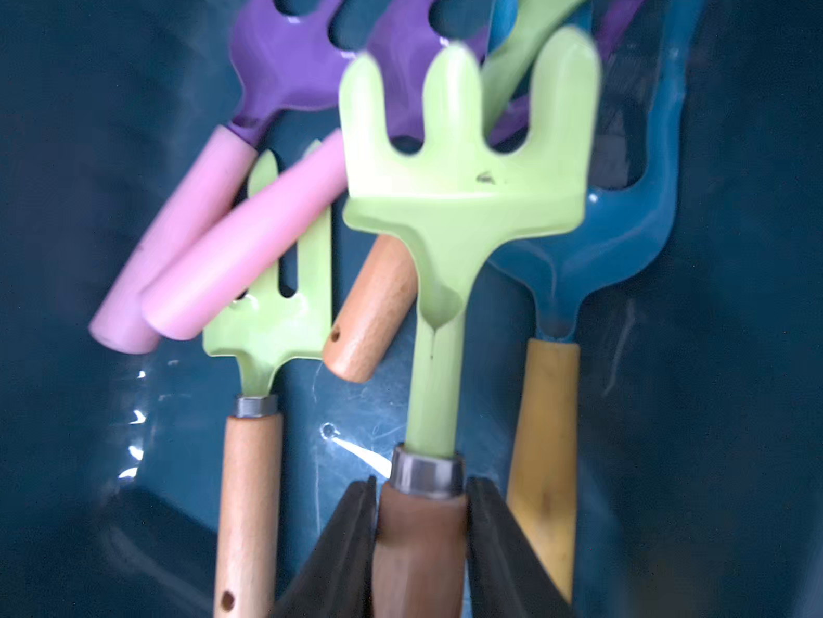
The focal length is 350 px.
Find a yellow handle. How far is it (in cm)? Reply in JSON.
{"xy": [541, 499], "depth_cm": 11.2}
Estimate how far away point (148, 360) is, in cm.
17.2
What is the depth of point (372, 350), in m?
0.14
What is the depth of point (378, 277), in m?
0.13
